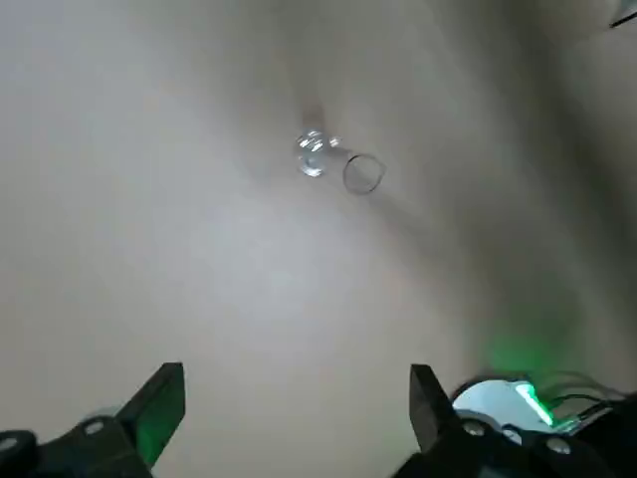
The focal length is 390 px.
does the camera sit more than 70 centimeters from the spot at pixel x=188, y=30 no
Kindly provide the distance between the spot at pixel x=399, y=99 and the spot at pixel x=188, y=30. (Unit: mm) 276 millimeters
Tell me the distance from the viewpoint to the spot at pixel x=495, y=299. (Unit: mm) 629 millimeters
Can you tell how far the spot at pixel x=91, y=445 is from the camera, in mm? 90 millimeters
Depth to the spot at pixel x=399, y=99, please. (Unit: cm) 51.4 centimeters
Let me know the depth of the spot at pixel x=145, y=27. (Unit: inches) 17.7 inches
